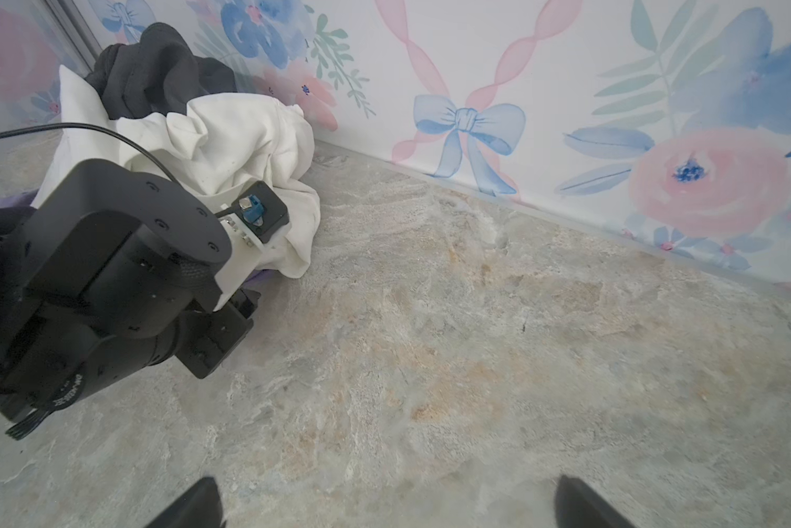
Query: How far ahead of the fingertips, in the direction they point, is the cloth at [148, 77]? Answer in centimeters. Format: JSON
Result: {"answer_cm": 33.4}
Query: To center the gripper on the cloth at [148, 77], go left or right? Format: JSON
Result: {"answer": "left"}
